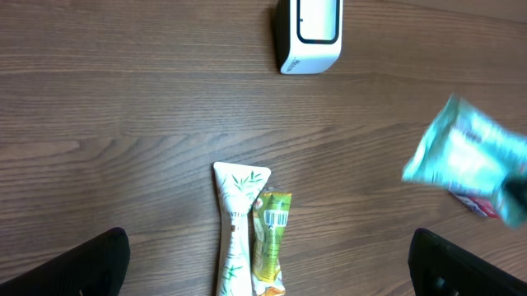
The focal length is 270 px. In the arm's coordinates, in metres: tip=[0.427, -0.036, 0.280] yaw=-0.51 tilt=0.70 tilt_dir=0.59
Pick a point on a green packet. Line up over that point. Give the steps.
Green packet: pixel (272, 205)
Spot straight below the gripper: (186, 204)
Error right in the image ≈ 0.102 m
Error up in the image ≈ 0.000 m
Image right, in the arm's axes = (cos(yaw), sin(yaw)) = (cos(-0.51), sin(-0.51)) = (0.873, -0.488)
Image up, in the arm's axes = (-sin(yaw), cos(yaw)) = (0.488, 0.873)
Move = error right * image right + error up * image up = 0.102 * (0.873, -0.488) + 0.000 * (0.488, 0.873) = (0.089, -0.050) m
New position = tip + move = (0.427, -0.036) + (0.089, -0.050) = (0.516, -0.086) m
Length of the move = sqrt(0.089^2 + (-0.050)^2) = 0.102 m
Lined up before the move (within 0.02 m)? 0.102 >= 0.02, so no
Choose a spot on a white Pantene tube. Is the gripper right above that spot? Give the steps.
White Pantene tube: pixel (240, 179)
Spot straight below the gripper: (186, 204)
Error right in the image ≈ 0.067 m
Error up in the image ≈ 0.034 m
Image right, in the arm's axes = (cos(yaw), sin(yaw)) = (cos(-0.51), sin(-0.51)) = (0.873, -0.488)
Image up, in the arm's axes = (-sin(yaw), cos(yaw)) = (0.488, 0.873)
Move = error right * image right + error up * image up = 0.067 * (0.873, -0.488) + 0.034 * (0.488, 0.873) = (0.075, -0.003) m
New position = tip + move = (0.427, -0.036) + (0.075, -0.003) = (0.502, -0.039) m
Length of the move = sqrt(0.075^2 + (-0.003)^2) = 0.075 m
Lined up (within 0.02 m)? 0.075 >= 0.02, so no
